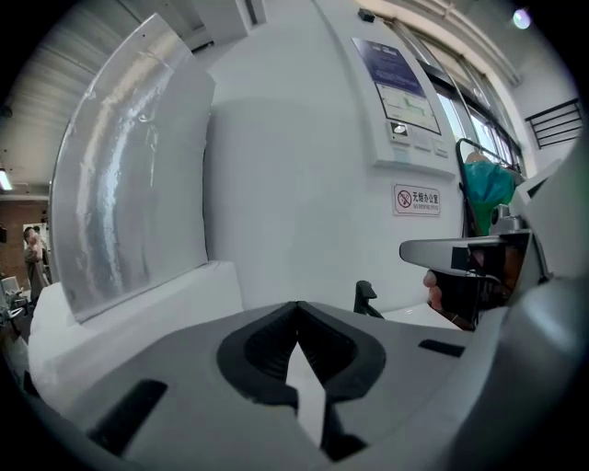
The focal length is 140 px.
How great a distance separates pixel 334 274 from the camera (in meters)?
0.449

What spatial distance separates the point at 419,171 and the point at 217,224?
78.5cm

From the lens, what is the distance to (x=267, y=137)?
1.396 ft

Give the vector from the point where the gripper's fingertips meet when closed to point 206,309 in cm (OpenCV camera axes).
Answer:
(-21.8, 12.6, 16.6)

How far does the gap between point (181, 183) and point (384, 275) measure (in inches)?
27.30

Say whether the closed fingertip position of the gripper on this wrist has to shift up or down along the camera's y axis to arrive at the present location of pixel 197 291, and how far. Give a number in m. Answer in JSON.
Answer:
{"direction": "down", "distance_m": 0.073}

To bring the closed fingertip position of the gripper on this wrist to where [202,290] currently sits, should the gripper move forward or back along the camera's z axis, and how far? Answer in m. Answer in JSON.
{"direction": "forward", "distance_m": 0.168}

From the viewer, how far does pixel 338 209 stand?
0.436 meters

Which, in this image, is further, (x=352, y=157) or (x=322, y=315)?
(x=352, y=157)

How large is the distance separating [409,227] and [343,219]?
265 mm

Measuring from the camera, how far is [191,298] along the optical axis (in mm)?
240

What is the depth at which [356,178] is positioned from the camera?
428 mm

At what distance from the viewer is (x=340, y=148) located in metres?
0.422

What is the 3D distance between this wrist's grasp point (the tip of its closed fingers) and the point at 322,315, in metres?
0.029

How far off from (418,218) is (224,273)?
699 millimetres

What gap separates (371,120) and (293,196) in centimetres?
39.9

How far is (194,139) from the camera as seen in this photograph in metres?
0.306

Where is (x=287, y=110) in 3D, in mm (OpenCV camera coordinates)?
(-27, -462, 416)

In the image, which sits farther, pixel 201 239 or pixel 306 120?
pixel 306 120

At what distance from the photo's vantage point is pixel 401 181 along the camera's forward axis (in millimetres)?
422

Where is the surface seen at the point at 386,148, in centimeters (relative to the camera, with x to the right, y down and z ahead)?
(30.7, -29.1, 37.5)

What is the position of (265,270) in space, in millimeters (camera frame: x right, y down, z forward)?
(-98, 122, 451)

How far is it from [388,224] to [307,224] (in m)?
0.288

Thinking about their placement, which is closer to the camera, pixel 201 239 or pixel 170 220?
pixel 170 220

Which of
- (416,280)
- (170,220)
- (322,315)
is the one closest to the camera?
(322,315)

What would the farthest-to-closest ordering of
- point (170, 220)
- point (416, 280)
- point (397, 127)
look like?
point (416, 280) → point (397, 127) → point (170, 220)

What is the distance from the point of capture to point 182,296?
0.219 m
